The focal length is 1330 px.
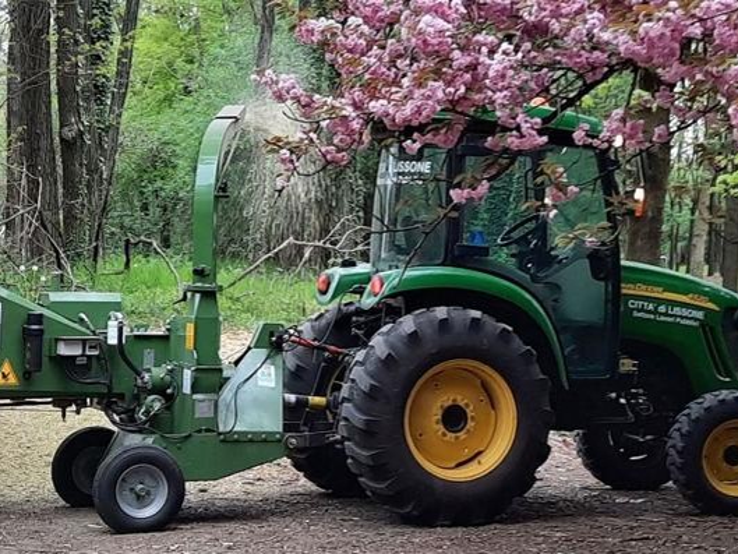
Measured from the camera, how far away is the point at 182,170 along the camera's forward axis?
32047 mm

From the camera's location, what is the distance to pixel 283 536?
22.6 feet

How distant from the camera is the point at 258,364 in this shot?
7.48 metres

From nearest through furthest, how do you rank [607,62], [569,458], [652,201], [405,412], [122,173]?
[607,62], [405,412], [569,458], [652,201], [122,173]

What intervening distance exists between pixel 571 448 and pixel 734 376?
9.24 feet

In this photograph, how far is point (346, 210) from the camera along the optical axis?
22036mm

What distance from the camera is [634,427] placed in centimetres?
834

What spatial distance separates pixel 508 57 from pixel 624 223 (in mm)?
1345

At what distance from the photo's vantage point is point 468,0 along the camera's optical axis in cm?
579

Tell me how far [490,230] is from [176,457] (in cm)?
219

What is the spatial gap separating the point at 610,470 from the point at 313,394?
7.53 feet

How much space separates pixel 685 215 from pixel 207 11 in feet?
45.7

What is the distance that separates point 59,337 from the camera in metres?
7.14

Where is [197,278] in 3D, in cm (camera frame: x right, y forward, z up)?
(-95, 733, -1)

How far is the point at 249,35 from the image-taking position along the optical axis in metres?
28.1

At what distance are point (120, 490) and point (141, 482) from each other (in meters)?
0.13

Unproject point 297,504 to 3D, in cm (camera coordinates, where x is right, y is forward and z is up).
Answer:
(-44, 820, -140)

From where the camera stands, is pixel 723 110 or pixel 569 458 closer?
pixel 723 110

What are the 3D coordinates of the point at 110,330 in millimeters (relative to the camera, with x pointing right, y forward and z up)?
(-1401, 7221, -288)

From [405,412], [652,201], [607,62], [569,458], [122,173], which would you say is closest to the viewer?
[607,62]

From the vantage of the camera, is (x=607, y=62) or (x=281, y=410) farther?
(x=281, y=410)

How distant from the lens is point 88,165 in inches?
803
